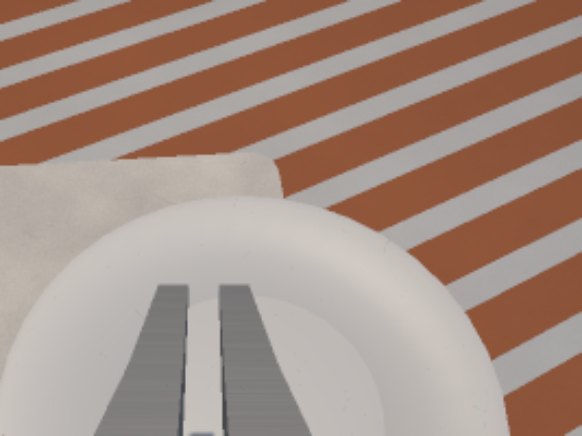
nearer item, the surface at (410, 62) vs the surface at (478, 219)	the surface at (478, 219)
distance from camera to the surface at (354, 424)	0.229 m
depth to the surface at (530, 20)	0.357 m
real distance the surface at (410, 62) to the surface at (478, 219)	0.084 m
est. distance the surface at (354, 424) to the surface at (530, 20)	0.216 m
